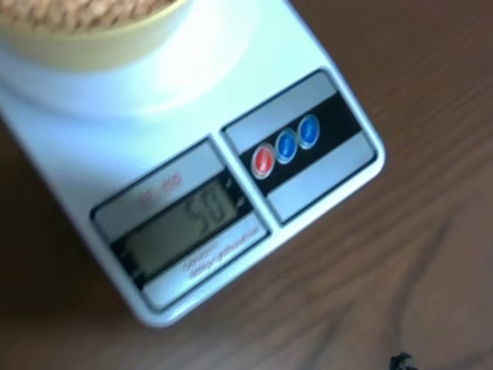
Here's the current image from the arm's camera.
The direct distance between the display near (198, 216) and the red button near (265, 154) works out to 1.8 in.
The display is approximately 0.8 in in width.
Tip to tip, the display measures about 2.1 in.
